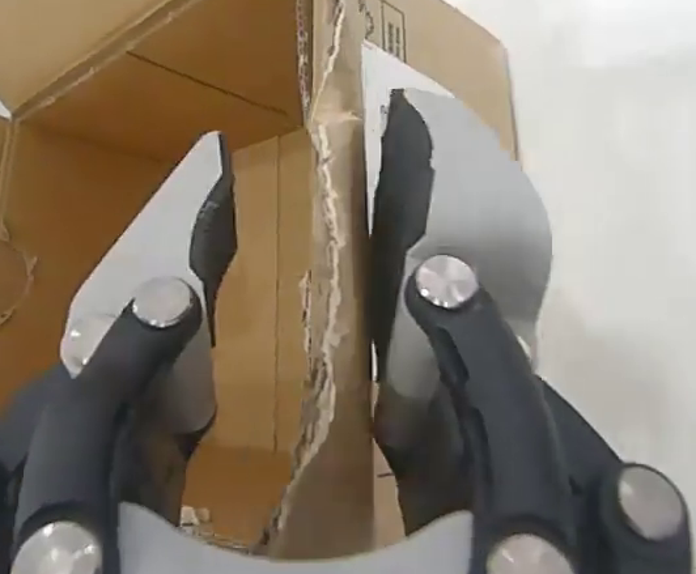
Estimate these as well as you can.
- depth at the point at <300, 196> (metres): 0.437
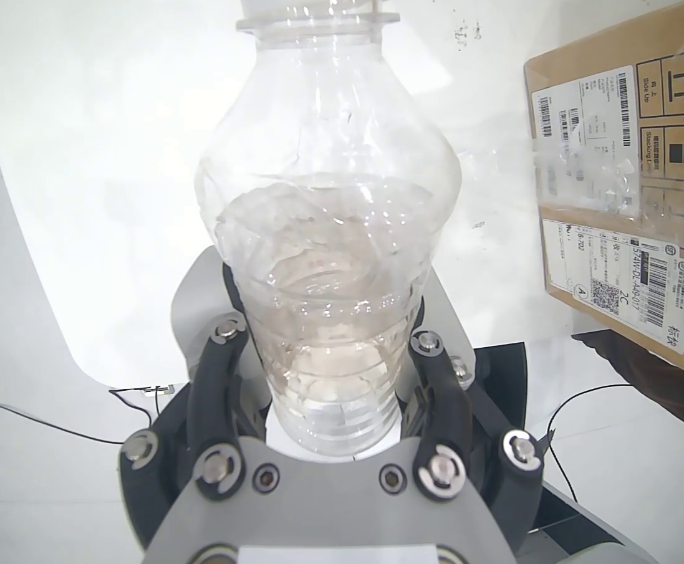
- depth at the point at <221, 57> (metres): 0.217
